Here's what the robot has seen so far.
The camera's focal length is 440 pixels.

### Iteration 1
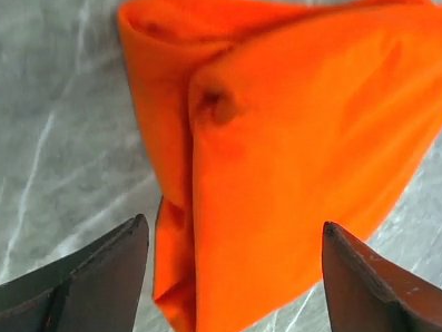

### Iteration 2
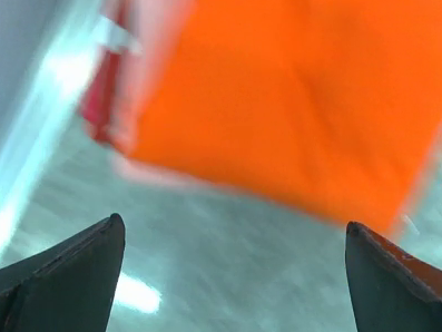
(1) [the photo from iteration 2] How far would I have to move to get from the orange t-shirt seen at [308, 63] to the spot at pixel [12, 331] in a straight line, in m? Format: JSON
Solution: {"value_m": 0.258}
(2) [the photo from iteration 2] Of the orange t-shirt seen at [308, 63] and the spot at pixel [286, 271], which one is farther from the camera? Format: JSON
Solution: {"value": "spot at pixel [286, 271]"}
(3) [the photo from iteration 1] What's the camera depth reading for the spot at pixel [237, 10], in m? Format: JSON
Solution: {"value_m": 0.218}
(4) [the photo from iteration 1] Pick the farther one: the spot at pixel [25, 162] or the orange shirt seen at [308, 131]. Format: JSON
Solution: {"value": "orange shirt seen at [308, 131]"}
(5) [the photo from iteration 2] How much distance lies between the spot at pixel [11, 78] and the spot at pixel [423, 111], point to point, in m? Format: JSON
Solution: {"value_m": 0.312}
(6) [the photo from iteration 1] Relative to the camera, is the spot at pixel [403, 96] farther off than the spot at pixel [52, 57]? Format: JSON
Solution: {"value": true}
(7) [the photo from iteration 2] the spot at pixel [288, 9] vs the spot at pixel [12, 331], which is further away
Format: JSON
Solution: {"value": "spot at pixel [288, 9]"}
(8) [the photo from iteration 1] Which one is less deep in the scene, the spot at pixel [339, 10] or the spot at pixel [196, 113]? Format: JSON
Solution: {"value": "spot at pixel [196, 113]"}
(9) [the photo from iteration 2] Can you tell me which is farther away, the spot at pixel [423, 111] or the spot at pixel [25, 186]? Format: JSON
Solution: {"value": "spot at pixel [25, 186]"}
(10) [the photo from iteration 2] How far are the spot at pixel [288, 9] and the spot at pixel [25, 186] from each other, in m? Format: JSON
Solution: {"value_m": 0.254}
